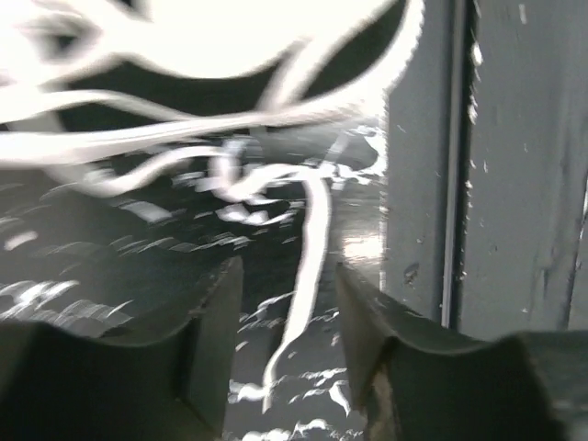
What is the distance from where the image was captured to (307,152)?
7.17 inches

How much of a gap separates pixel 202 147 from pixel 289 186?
0.05 metres

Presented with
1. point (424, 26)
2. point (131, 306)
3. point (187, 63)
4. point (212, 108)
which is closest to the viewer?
point (187, 63)

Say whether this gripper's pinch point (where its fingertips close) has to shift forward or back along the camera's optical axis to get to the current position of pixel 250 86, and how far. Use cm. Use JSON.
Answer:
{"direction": "back", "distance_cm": 3.6}

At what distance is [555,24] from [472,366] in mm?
195

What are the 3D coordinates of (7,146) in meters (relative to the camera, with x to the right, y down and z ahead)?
(-0.120, -0.032, 0.148)

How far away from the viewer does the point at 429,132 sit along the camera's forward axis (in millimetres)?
188

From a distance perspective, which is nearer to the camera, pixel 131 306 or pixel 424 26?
pixel 424 26

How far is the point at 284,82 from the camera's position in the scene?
113 mm

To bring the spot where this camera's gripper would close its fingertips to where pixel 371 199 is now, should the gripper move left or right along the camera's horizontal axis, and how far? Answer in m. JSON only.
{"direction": "right", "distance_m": 0.042}

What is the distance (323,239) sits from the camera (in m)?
0.19

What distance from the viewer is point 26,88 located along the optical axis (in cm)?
13.2

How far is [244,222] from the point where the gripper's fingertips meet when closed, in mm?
51

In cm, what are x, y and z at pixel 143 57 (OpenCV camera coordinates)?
(-4.4, -4.8, 10.3)

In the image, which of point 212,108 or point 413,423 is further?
point 212,108

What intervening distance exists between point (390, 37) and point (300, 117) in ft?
0.15

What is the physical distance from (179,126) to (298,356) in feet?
0.46

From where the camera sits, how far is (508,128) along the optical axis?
17.8 cm

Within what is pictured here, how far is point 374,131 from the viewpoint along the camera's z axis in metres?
0.18

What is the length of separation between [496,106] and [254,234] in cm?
13.8

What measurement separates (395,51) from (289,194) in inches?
3.30

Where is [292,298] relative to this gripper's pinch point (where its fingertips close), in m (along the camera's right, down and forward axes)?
(0.000, 0.022, 0.049)

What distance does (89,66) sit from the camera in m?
0.11

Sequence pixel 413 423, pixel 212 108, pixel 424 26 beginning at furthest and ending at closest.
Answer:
pixel 424 26 > pixel 212 108 > pixel 413 423

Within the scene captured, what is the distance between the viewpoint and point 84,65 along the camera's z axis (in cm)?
11.2

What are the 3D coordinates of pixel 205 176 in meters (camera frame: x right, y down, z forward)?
(-0.046, -0.024, 0.184)
